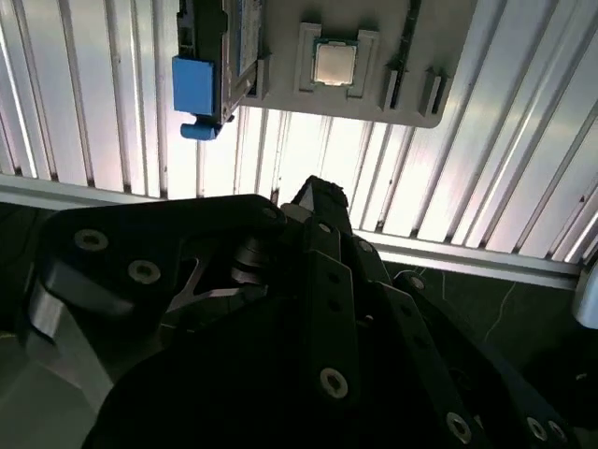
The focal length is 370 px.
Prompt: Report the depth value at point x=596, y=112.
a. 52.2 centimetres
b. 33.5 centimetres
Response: b.

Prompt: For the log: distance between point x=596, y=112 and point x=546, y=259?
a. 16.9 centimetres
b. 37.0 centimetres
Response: a.

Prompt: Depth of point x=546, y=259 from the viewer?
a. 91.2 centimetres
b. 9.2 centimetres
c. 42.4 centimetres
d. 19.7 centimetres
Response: c.

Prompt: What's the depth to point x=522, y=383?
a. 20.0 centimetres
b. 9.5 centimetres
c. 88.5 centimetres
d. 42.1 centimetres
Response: b.

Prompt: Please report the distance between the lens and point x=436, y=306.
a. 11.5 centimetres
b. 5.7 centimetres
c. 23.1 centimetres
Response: a.

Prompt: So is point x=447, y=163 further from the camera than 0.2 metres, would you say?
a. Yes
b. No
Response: a.

